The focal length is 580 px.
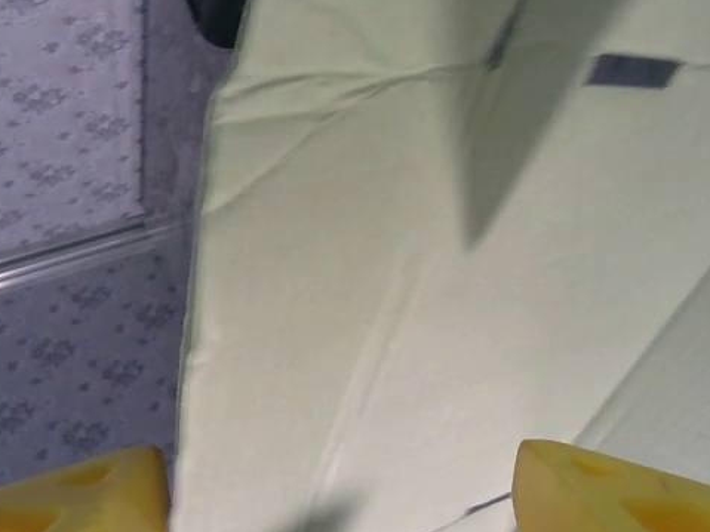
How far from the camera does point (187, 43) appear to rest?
0.459m

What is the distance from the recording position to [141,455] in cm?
8.5

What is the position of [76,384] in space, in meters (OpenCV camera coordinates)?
(-0.337, 0.143, 0.688)

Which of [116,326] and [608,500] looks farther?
[116,326]

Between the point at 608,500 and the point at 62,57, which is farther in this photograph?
the point at 62,57

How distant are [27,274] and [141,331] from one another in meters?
0.164

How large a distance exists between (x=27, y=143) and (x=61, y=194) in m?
0.101

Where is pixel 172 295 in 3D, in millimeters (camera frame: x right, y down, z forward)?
(-250, 40, 786)

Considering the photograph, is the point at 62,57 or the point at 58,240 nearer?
the point at 62,57

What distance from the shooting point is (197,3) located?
265mm

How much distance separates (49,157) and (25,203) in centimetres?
7.8

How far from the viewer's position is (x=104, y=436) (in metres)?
0.667

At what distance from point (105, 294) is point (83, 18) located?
0.369 meters

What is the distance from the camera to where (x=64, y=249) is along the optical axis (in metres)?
0.752

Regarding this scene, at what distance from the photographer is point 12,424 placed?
644 millimetres

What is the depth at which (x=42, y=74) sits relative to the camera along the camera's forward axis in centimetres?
54.1

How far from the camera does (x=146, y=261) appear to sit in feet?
2.632
